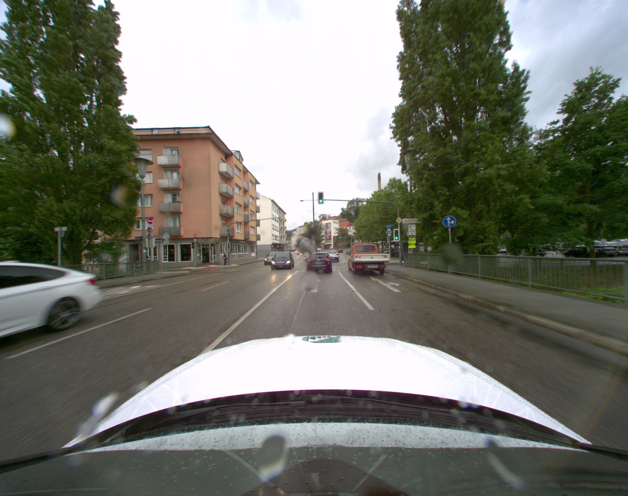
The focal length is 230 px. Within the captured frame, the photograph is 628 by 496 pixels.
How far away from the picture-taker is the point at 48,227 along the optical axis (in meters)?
16.5

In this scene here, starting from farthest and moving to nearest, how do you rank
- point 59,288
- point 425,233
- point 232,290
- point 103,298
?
point 425,233 > point 232,290 > point 103,298 > point 59,288

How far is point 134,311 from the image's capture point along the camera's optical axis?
629cm

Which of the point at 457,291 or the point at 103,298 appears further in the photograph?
the point at 457,291

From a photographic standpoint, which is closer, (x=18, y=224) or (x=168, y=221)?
(x=18, y=224)

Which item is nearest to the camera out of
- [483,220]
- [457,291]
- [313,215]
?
[457,291]

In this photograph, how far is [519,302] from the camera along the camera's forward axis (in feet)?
18.9

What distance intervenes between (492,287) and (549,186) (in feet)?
59.6

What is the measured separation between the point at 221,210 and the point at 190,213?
387 cm

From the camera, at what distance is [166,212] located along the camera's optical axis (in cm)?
2892

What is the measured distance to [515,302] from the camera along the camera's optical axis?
5.74 metres

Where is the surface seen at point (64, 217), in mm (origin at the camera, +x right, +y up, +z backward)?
(-17404, 1998, -16078)

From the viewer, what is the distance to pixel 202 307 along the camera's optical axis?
6.46 metres

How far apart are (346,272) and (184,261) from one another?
913 inches

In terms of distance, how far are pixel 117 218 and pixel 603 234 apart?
119 feet

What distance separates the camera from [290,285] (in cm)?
1000

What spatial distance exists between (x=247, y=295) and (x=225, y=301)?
112 centimetres

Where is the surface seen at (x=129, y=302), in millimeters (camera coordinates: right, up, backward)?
(-6106, -1769, -7578)

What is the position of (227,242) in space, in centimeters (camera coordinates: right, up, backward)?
(-1160, 49, -2993)

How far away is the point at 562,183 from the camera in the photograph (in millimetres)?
17523

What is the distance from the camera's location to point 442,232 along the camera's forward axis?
16.3m

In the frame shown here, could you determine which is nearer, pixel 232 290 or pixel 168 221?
pixel 232 290

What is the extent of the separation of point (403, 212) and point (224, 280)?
28.5 metres
